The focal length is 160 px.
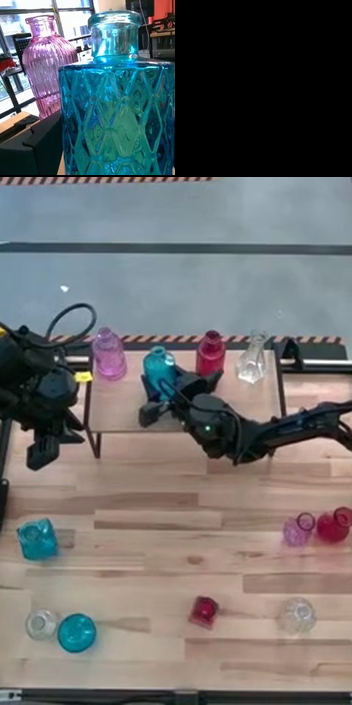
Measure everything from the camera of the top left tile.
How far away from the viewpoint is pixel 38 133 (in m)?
0.071

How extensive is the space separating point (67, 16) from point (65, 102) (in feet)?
13.851

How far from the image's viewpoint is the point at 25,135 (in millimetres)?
69

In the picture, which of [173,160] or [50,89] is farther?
[50,89]

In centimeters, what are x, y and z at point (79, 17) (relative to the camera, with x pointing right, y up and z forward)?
(-20.2, 183.6, 413.5)

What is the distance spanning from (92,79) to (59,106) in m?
0.119

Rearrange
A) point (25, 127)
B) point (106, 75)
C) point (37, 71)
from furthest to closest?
point (25, 127)
point (37, 71)
point (106, 75)

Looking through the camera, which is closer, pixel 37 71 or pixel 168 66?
pixel 168 66

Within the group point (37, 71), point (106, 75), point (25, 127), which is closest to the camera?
point (106, 75)

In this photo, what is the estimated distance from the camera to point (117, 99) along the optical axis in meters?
0.068

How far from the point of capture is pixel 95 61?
0.080 metres

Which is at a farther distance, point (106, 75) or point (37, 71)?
point (37, 71)

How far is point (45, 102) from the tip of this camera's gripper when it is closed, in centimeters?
9.7

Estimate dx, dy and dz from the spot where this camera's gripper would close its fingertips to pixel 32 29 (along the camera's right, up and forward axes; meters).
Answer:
(-0.077, 0.082, 0.066)

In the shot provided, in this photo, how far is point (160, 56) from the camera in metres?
2.428

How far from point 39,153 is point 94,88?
0.118 ft

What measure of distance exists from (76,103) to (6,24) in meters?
3.650

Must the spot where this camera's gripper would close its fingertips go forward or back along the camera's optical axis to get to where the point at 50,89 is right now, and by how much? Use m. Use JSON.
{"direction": "forward", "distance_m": 0.066}

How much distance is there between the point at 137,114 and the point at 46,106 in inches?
5.21

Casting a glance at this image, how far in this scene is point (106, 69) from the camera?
6.8cm

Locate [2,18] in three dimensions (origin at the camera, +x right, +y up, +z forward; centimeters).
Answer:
(-161.2, 131.4, 308.6)

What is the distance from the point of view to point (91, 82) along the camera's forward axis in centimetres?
7.1

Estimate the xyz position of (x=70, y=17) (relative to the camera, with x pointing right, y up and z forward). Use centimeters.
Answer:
(-41.1, 174.0, 396.0)

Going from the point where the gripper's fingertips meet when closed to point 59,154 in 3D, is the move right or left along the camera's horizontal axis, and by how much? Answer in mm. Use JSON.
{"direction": "left", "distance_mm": 34}

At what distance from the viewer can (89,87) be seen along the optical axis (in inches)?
2.81

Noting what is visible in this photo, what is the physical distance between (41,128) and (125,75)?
4.6 centimetres

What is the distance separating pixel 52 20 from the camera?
17.6 centimetres
